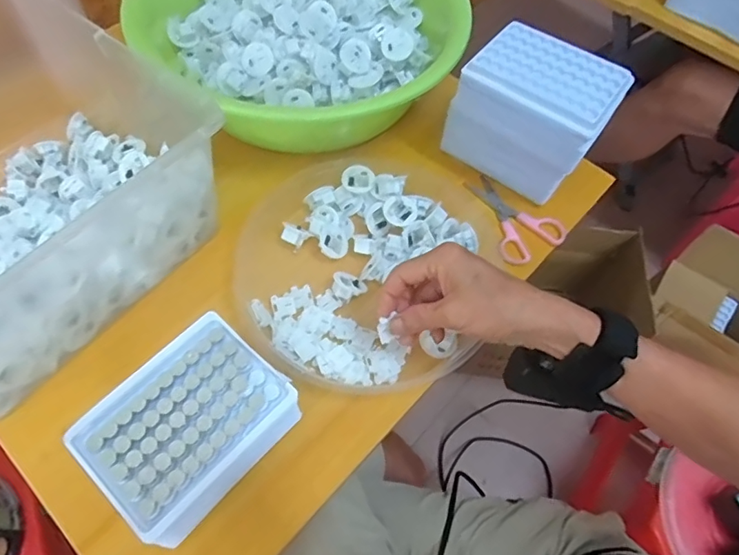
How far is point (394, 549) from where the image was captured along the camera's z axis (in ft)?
1.436

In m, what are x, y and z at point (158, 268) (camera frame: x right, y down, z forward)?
(-0.187, -0.008, 0.448)

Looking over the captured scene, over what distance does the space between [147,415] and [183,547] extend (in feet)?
0.320

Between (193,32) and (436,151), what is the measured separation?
0.950ft

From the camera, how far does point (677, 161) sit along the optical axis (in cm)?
126.6

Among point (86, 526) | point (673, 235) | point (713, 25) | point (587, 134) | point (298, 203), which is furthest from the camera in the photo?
point (673, 235)

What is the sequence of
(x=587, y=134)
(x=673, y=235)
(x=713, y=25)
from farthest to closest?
(x=673, y=235) → (x=713, y=25) → (x=587, y=134)

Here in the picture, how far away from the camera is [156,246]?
42.5 cm

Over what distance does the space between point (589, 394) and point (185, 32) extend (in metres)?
0.525

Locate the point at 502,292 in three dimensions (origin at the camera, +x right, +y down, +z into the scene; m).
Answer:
(0.091, 0.010, 0.348)

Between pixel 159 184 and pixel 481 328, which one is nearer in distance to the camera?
pixel 481 328

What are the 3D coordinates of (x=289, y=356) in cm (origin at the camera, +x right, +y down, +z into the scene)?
(-6.7, 6.6, 42.3)

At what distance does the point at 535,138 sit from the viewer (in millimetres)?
455

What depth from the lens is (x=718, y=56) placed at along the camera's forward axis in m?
0.683

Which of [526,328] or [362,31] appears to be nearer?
[526,328]

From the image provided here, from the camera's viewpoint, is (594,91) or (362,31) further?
(362,31)

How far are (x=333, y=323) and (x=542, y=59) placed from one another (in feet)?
0.993

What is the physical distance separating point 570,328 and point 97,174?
43.3 centimetres

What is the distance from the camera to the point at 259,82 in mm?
502

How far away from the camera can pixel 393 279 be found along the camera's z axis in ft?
1.262

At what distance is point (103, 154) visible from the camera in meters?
0.487

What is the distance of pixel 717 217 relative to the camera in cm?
96.7

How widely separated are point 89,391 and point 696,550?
664 millimetres
